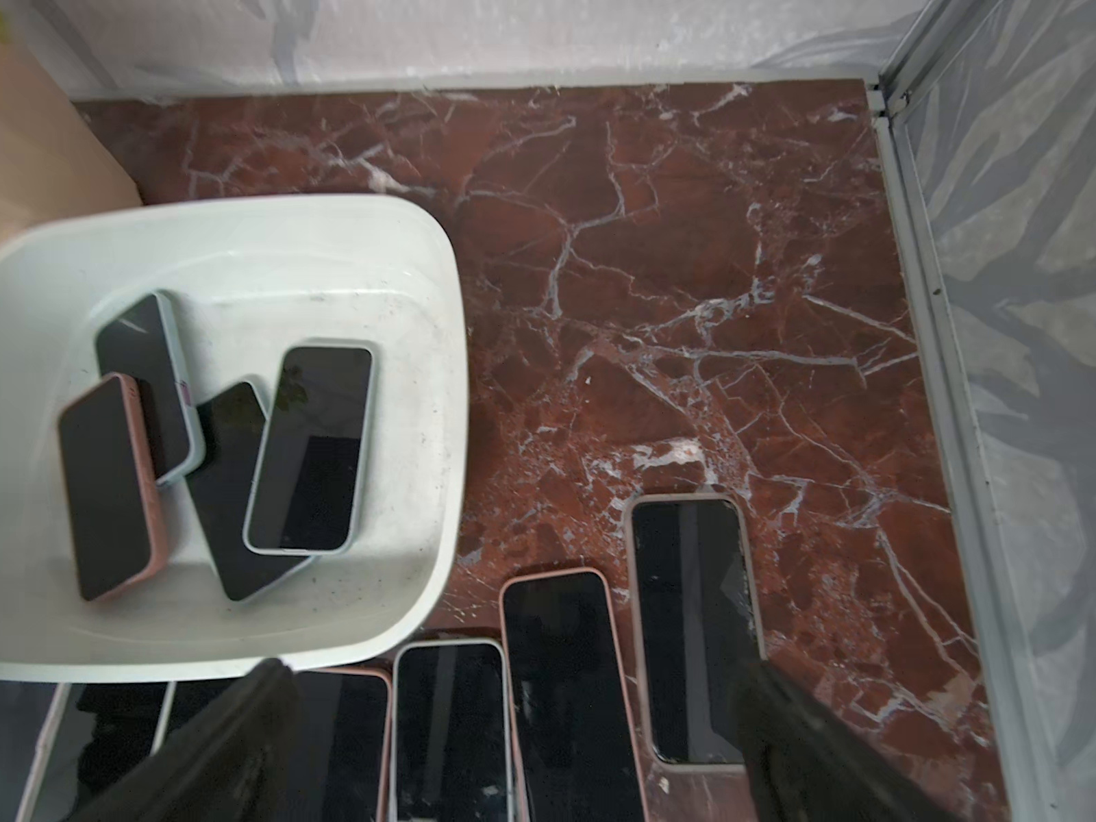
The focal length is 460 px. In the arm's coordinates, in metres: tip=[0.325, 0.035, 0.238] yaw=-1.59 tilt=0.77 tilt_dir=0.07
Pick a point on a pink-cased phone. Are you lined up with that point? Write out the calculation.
Pink-cased phone: pixel (522, 789)
Spot straight below the gripper: (543, 602)
Gap right in the image: about -0.013 m
Gap up in the image: about -0.099 m
Image right, in the arm's axes = (cos(yaw), sin(yaw)) = (cos(-1.59), sin(-1.59)) = (-0.019, -1.000)
Image up, in the arm's axes = (-sin(yaw), cos(yaw)) = (1.000, -0.019)
Move = gap right * image right + gap up * image up = -0.013 * (-0.019, -1.000) + (-0.099) * (1.000, -0.019) = (-0.099, 0.015) m
Target = tip + move = (0.325, 0.035) + (-0.099, 0.015) = (0.226, 0.050) m
Distance to move = sqrt((-0.099)^2 + 0.015^2) = 0.100 m
Lined up (within 0.02 m)? 0.100 >= 0.02, so no
